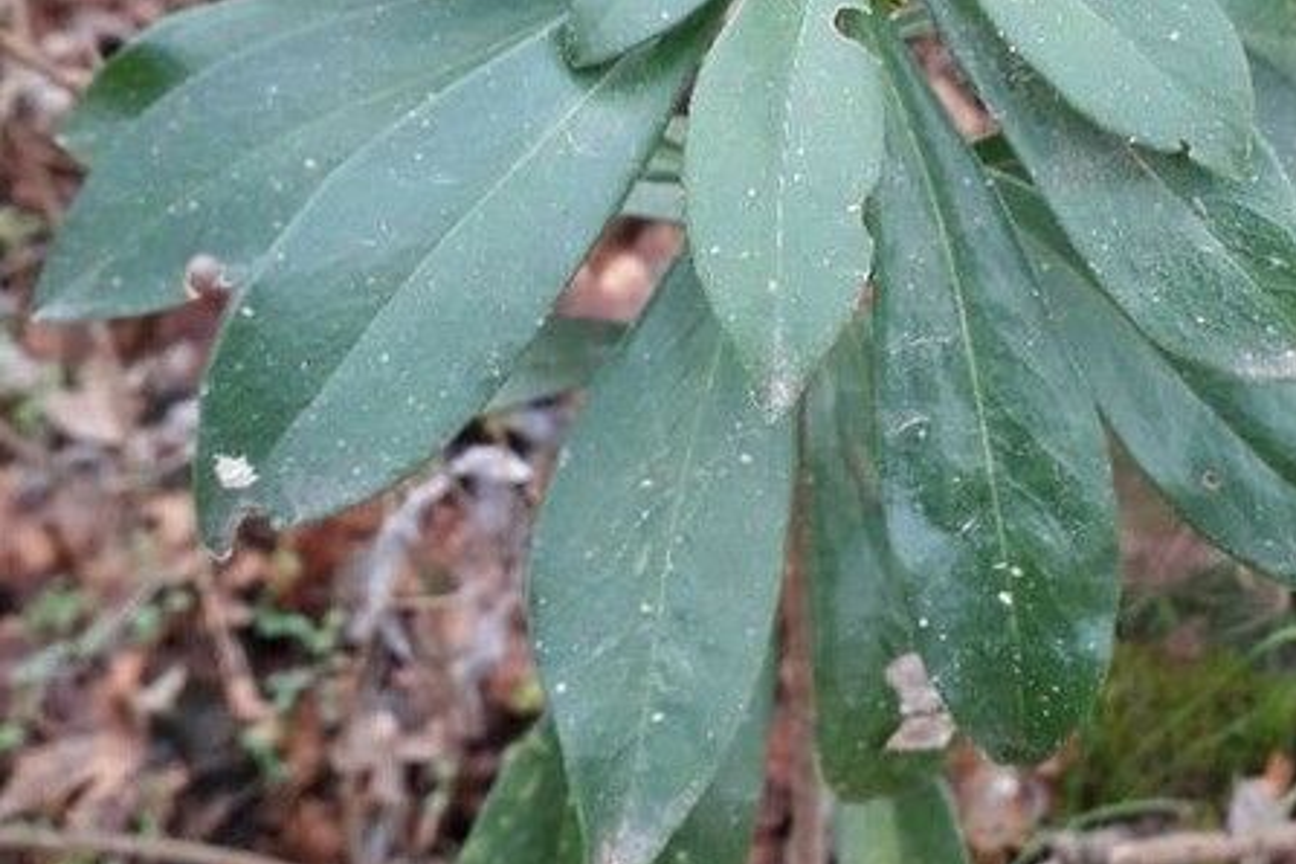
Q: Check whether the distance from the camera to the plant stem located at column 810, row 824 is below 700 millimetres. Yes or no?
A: yes
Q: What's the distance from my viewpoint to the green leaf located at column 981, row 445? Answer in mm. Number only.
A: 428
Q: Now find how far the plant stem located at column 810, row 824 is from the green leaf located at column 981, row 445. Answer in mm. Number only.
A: 138
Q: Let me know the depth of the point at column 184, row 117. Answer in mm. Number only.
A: 468
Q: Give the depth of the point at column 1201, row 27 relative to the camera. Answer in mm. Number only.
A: 414
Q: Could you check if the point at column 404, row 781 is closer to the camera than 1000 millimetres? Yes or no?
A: yes
